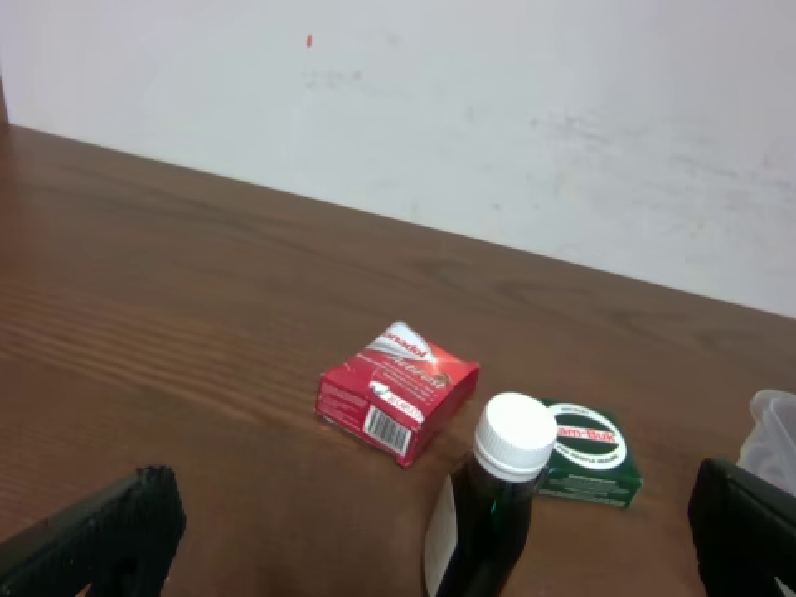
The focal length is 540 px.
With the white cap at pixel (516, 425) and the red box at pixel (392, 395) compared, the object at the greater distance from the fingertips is the red box.
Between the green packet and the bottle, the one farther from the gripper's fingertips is the green packet.
